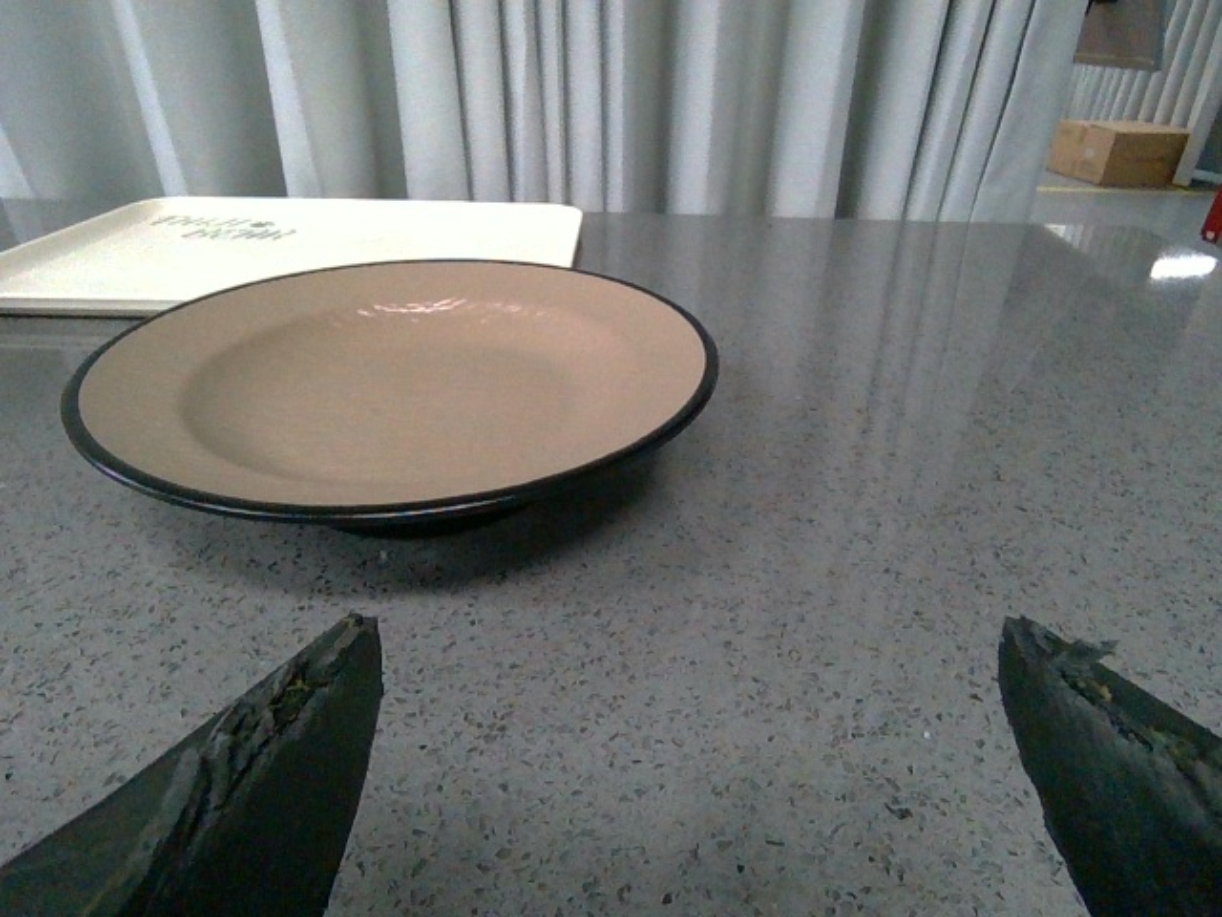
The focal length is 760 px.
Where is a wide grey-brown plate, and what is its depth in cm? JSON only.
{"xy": [403, 373], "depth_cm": 33.0}
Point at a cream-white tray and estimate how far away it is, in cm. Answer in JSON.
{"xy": [115, 268], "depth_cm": 53.3}
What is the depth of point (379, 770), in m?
0.180
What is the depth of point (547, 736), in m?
0.189
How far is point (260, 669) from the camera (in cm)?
20.7
